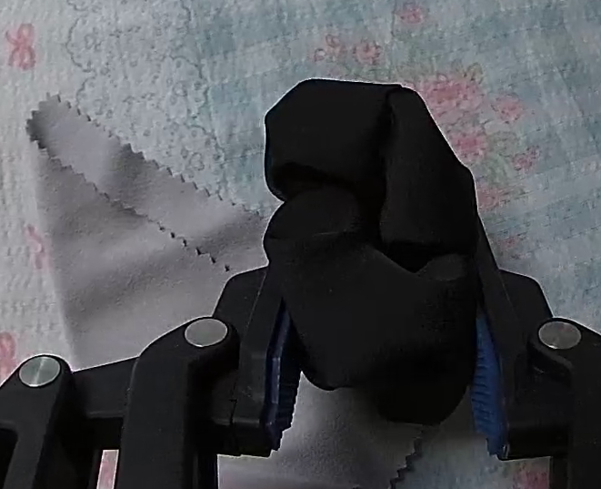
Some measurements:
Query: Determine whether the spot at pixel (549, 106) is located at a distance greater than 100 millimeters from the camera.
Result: yes
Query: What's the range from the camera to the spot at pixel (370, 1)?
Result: 14.1 centimeters
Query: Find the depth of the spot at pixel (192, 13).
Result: 14.5 centimeters
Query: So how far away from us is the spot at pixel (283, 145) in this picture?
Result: 11.0 centimeters
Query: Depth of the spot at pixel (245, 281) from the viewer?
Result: 10.5 centimeters
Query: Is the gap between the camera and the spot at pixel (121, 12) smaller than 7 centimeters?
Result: no
